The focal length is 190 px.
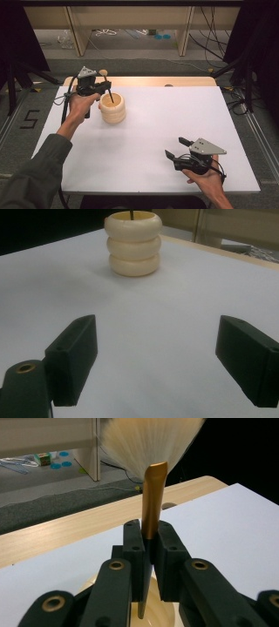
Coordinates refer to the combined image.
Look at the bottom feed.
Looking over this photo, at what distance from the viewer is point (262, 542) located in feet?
1.286

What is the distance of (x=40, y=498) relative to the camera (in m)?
1.469

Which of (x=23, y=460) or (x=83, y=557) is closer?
(x=83, y=557)

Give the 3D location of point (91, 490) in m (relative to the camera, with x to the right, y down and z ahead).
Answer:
(-0.424, -0.278, 1.637)

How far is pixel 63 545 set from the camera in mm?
348

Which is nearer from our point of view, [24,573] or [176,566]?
[176,566]

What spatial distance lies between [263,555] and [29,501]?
1541 millimetres

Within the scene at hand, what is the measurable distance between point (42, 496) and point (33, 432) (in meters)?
0.486

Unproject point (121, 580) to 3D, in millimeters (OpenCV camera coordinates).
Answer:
(-6, 20, 64)

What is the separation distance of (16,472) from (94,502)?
85.8cm

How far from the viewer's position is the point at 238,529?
1.354 feet

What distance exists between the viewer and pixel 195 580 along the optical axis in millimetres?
63

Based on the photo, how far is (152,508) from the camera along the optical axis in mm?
90

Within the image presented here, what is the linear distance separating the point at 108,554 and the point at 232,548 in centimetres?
23.5

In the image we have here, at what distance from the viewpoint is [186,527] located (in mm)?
398

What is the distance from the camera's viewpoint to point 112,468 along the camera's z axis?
1943mm

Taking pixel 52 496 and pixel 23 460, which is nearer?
pixel 52 496

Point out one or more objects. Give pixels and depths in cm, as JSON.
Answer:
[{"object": "makeup brush", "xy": [151, 505], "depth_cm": 8.9}]
